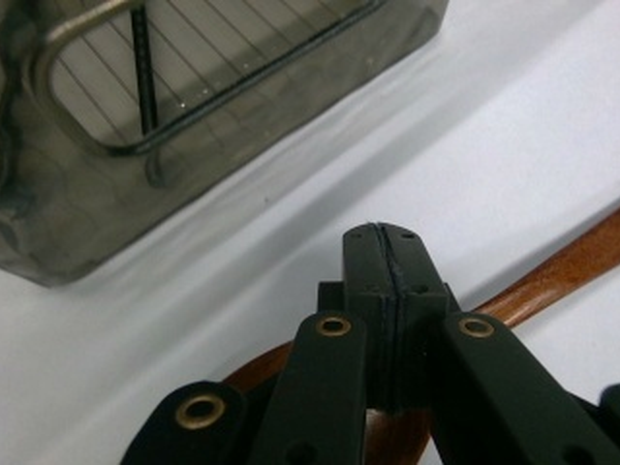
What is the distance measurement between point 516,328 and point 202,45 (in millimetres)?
133

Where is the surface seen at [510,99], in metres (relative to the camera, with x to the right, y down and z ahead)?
(0.067, -0.045, 0.136)

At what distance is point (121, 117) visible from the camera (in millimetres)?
140

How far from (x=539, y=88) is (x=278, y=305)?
0.371 feet

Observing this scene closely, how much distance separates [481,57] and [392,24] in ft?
0.13

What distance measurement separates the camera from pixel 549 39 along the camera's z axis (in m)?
0.14

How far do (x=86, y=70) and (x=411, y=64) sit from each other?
11.1 centimetres

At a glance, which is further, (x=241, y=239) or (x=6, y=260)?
(x=241, y=239)

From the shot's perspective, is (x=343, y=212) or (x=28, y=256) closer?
(x=28, y=256)

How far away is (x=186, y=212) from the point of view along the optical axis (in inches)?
5.09

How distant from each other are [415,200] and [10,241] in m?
0.10

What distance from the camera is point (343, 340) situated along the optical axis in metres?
0.06

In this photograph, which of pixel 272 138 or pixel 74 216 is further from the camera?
pixel 272 138

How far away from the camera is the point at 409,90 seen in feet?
0.46

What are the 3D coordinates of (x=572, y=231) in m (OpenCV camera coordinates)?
(0.078, 0.000, 0.119)

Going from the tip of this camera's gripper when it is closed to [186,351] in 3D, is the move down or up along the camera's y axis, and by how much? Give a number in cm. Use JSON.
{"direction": "down", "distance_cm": 2.4}

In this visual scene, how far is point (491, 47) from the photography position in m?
0.14

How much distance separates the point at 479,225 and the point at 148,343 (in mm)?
99

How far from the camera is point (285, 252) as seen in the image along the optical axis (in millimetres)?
123

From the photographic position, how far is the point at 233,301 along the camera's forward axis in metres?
0.12

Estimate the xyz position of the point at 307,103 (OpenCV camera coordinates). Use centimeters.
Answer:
(-0.1, -3.9, 12.8)

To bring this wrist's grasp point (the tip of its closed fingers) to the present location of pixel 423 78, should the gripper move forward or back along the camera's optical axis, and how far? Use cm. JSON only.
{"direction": "forward", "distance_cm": 2.9}

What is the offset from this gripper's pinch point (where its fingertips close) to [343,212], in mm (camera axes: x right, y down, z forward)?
(-8, -14, 13)

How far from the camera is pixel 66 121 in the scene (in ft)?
0.26

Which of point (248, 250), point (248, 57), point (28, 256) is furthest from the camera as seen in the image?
point (248, 57)

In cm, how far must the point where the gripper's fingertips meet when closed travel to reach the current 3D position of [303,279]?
2.2

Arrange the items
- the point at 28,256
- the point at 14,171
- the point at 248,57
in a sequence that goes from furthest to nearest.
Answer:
the point at 248,57
the point at 28,256
the point at 14,171
